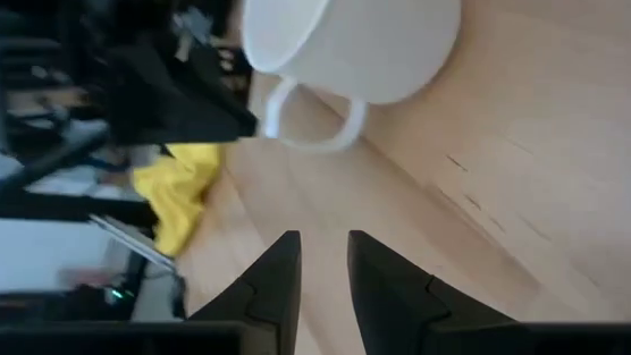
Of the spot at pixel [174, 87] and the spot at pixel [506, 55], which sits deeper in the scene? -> Probably the spot at pixel [174, 87].
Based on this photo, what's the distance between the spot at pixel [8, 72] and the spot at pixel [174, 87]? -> Estimated: 3.1in.
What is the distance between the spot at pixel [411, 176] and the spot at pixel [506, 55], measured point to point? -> It comes to 3.0in.
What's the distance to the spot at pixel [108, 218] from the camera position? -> Roughly 22.1in from the viewpoint.
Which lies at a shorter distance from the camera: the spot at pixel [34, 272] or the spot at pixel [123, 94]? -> the spot at pixel [123, 94]
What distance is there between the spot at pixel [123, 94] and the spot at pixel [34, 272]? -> Straight line: 225.8in.
